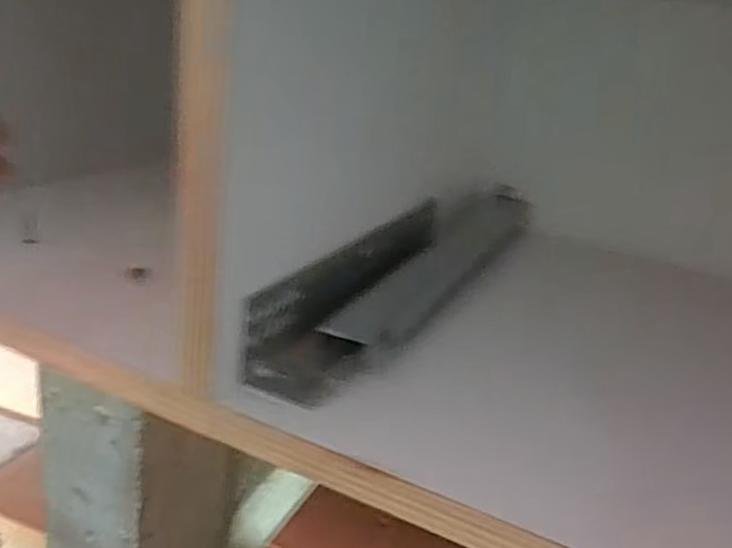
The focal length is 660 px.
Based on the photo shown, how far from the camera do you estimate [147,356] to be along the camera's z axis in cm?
32.8

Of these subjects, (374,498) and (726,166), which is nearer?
(374,498)

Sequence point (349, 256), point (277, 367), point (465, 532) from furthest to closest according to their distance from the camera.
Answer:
point (349, 256) → point (277, 367) → point (465, 532)

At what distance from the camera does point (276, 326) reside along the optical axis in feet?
1.118

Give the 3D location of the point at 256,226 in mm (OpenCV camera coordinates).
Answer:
(-106, -46, 638)

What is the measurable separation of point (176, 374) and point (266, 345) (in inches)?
1.84

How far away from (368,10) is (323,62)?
6.2 cm

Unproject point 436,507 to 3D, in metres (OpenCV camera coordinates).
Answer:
(0.029, 0.098, 0.275)

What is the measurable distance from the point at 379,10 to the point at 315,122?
11.9 cm

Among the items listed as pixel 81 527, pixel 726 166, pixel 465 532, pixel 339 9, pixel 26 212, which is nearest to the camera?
pixel 465 532

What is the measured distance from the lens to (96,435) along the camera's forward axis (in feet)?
2.965

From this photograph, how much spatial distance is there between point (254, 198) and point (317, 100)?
0.370 ft

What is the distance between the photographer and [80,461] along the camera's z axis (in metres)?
0.916

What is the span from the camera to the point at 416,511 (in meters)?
0.277

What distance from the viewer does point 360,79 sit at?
0.636 meters

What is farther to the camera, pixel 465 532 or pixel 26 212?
pixel 26 212

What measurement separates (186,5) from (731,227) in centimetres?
48.3

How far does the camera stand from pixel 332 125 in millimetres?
649

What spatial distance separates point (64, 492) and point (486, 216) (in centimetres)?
74.5

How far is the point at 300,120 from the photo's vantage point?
0.631m

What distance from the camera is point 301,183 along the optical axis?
0.654 m

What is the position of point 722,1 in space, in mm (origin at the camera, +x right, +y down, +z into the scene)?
(271, -207, 499)
